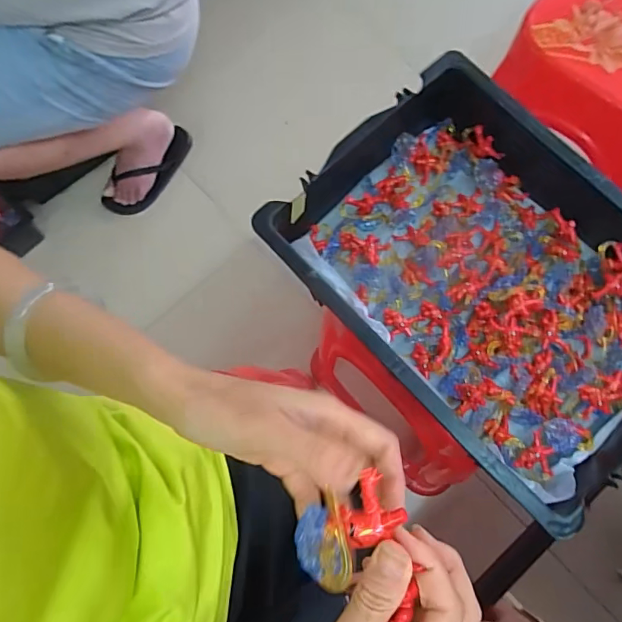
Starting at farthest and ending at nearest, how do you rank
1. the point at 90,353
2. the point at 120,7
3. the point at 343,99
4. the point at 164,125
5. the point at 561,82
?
the point at 343,99 → the point at 164,125 → the point at 120,7 → the point at 561,82 → the point at 90,353

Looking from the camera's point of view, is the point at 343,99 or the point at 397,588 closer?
the point at 397,588

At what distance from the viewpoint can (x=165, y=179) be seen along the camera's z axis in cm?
122.9

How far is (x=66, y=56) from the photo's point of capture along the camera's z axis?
2.855 feet

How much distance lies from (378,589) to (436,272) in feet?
1.37

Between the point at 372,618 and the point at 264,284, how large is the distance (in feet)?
3.26

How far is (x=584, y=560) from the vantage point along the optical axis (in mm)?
929

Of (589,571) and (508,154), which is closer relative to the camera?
(508,154)

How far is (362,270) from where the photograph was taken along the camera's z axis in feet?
1.83

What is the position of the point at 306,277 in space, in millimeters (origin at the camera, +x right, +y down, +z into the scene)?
(-2, -33, 501)

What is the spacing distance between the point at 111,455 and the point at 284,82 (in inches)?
56.46

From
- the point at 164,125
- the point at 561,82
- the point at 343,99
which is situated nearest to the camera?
the point at 561,82

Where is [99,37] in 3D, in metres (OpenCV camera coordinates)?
(-0.342, -0.445, 0.869)

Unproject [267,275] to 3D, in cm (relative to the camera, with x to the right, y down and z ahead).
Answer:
(-9.8, -7.9, 115.4)

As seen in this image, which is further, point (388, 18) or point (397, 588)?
point (388, 18)

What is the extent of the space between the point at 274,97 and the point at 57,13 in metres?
0.79

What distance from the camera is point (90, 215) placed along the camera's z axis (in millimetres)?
1329

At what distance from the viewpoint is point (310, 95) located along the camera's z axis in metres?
1.53

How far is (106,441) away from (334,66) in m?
1.42

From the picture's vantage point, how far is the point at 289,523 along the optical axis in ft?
1.33

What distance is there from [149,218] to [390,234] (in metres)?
0.92

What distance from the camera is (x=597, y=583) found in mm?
883

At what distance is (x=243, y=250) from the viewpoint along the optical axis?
116.7 cm
